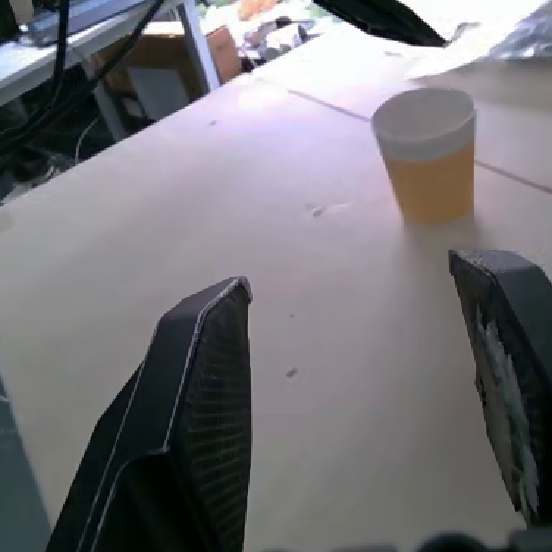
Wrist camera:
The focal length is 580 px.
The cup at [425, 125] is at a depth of 16 inches.
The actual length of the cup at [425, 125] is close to 4 inches.
